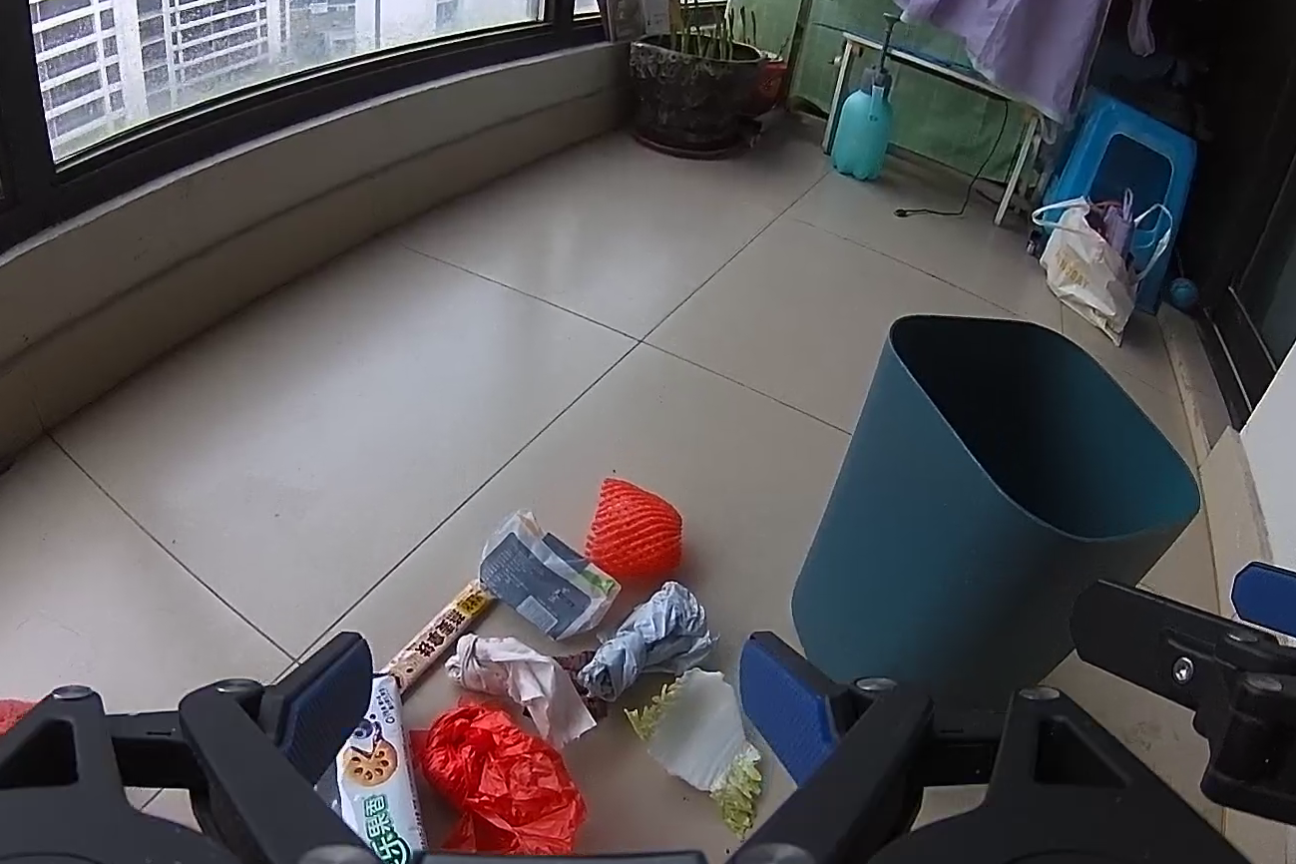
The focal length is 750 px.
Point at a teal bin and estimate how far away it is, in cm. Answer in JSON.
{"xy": [995, 522], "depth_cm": 36.7}
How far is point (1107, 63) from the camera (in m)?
1.205
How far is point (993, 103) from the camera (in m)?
1.513
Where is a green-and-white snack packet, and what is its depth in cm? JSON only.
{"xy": [375, 782], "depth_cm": 46.4}
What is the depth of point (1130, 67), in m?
1.163
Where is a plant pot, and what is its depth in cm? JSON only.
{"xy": [692, 92], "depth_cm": 141.5}
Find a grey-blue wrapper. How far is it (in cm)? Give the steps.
Pixel: (544, 574)
Opposite edges: (490, 538), (598, 623)
Apparent size = √((598 - 490)² + (623 - 538)²) = 137 px
True size ≈ 11.6 cm
Distance = focal length × true size / apparent size = 750 × 11.6 / 137 = 63.5 cm
